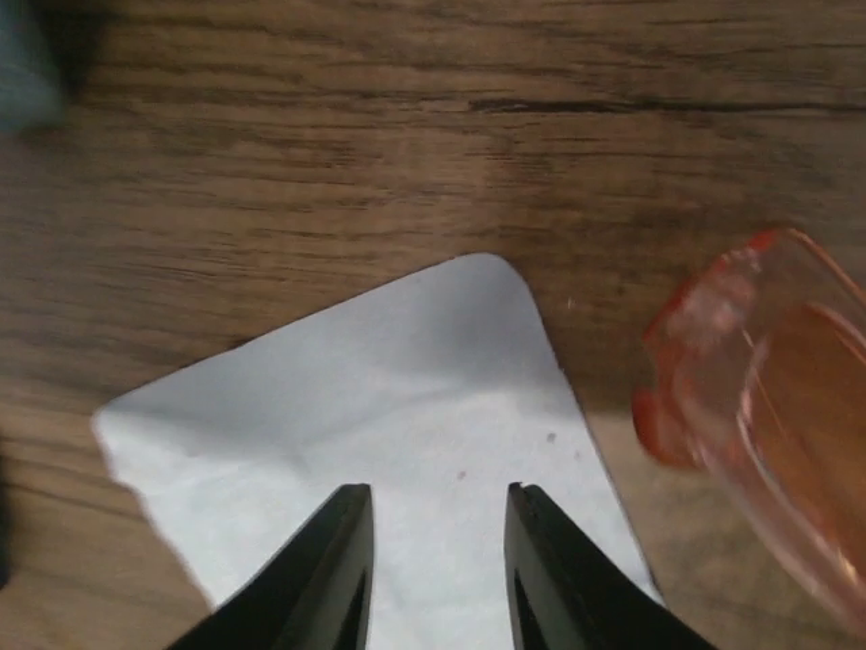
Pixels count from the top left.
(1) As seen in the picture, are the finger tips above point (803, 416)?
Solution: Nope.
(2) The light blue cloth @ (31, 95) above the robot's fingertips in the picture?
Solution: Yep.
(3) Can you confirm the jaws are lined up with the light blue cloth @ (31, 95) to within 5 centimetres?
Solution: nope
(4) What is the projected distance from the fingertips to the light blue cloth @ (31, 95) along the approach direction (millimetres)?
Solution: Around 49 millimetres forward.
